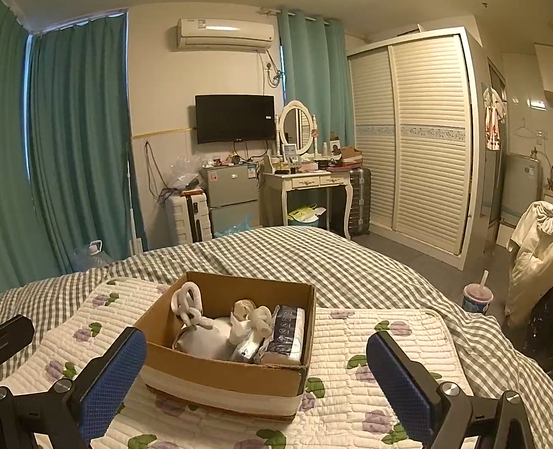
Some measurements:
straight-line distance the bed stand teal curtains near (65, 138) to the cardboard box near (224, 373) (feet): 8
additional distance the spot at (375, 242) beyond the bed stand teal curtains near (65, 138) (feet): 3
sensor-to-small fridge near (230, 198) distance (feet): 7
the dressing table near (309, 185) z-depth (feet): 7
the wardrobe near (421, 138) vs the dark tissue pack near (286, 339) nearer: dark tissue pack
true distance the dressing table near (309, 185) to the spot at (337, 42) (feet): 6
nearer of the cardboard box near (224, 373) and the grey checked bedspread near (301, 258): cardboard box
